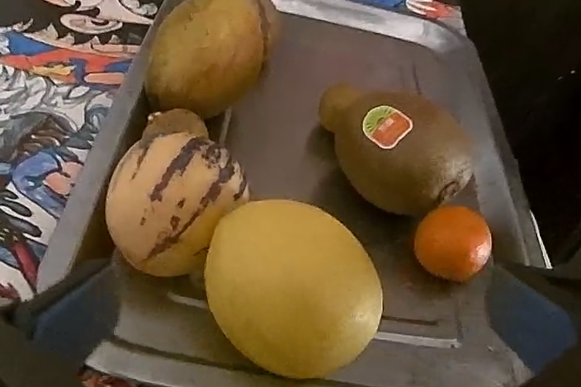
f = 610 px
(1) Placing a thin print of this photo face up on a lightbox and looking down, which side would the small orange @ [452, 240] appear on: right or left?
Solution: right
(2) Suppose something hits the yellow-green fruit @ [291, 281] on the side opposite the small orange @ [452, 240]. Does the yellow-green fruit @ [291, 281] move left or right in the image?
Solution: right
(3) If you stood in front of the camera looking at it, would the metal tray @ [433, 363] be on your right?
Solution: no
(4) If the photo were flipped upside down, which of the yellow-green fruit @ [291, 281] or the striped melon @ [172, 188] would end up nearer the bottom edge?
Solution: the striped melon
(5) Which way should the striped melon be pushed to move it toward the middle of the photo, left or right?
Solution: right
(6) If the photo were rotated 90 degrees counterclockwise, would the yellow-green fruit @ [291, 281] appear above or below the striped melon?
Solution: above
